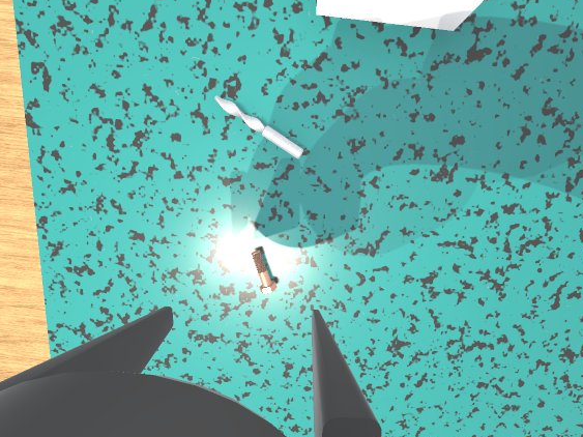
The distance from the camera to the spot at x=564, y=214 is 176 millimetres.
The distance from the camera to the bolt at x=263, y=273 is 195 millimetres.
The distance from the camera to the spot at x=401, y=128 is 176 millimetres.
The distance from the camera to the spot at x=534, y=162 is 172 millimetres.
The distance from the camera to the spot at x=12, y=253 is 1116 millimetres.
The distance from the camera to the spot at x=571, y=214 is 176 millimetres.
